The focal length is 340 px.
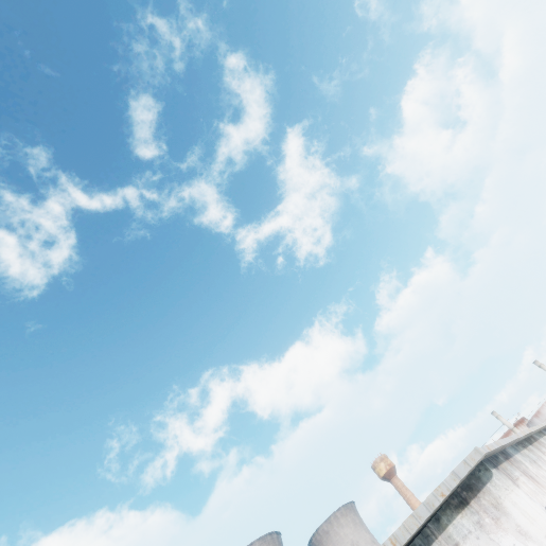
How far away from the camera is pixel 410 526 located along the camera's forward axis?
12229 millimetres

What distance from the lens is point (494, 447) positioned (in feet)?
41.0

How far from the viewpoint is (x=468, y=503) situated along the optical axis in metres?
11.8

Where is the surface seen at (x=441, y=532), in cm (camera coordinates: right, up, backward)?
(584, -889, -1211)

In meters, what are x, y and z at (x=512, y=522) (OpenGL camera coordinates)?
(7.52, -7.73, -10.96)

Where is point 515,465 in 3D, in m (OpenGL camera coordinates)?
(9.50, -7.45, -13.57)

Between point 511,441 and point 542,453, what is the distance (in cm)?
550

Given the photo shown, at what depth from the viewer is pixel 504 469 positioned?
1245 cm

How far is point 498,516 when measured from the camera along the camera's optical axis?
11.2 metres

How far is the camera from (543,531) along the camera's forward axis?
34.3 feet

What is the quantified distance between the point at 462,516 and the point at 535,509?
2.20m

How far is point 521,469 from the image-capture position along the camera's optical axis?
1359 cm

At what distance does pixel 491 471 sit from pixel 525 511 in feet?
4.00

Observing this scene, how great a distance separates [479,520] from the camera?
37.8 ft

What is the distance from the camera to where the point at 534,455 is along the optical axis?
16811 millimetres
